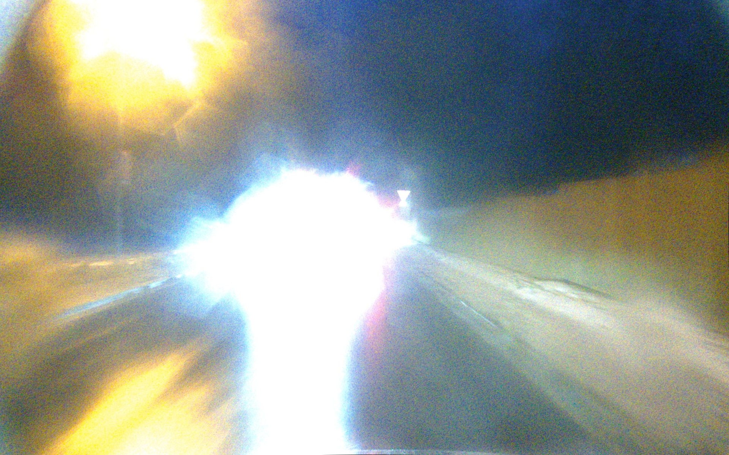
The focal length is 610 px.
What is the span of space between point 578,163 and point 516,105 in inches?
243

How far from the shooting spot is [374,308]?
1082cm

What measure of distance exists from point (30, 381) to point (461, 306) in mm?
7117

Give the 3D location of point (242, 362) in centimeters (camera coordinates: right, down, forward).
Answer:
(-138, 142, 658)

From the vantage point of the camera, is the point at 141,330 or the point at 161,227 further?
the point at 161,227

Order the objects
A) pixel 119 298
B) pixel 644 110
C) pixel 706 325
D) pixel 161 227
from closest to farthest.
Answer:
pixel 706 325 < pixel 119 298 < pixel 644 110 < pixel 161 227

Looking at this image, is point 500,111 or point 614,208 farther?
point 500,111

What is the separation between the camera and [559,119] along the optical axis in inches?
1625

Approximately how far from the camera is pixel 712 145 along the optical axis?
1975 centimetres

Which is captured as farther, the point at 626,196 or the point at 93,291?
the point at 93,291

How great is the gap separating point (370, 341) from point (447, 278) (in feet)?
26.5

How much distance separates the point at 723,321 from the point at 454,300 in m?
4.95

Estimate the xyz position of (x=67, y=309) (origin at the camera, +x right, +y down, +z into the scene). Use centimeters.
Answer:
(-471, 127, 953)

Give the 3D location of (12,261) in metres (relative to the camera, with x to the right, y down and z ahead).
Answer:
(-11.01, 1.09, 18.86)

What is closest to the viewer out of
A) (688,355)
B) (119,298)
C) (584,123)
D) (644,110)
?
(688,355)

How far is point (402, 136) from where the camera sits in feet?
132

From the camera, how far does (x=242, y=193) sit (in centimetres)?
3968

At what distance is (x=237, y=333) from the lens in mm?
8322

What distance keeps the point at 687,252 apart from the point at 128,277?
38.1ft

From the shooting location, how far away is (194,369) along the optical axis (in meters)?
6.31

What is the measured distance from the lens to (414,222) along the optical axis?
4039 cm

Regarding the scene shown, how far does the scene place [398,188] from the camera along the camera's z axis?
1591 inches

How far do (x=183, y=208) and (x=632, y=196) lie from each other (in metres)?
48.2
